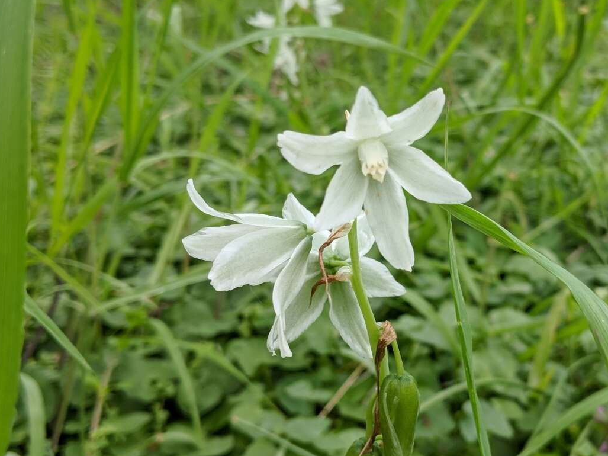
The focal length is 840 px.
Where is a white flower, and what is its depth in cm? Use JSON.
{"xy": [292, 269], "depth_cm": 20.1}
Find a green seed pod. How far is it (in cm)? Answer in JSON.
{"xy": [398, 424], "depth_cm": 18.2}
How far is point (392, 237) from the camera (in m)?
0.201
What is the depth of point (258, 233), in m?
0.201
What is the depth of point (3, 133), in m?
0.155
